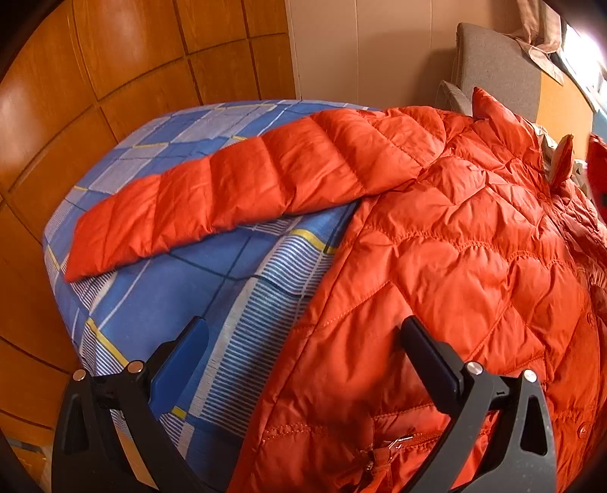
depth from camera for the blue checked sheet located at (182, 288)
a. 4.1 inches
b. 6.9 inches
b

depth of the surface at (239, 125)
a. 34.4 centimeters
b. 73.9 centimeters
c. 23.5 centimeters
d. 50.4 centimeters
a

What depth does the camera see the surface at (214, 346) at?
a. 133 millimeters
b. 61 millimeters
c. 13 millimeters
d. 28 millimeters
a

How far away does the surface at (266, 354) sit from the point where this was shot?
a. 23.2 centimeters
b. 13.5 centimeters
b

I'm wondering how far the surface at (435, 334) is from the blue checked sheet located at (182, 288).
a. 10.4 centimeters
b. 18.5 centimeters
b

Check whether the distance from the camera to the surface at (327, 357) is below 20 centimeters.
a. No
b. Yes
b

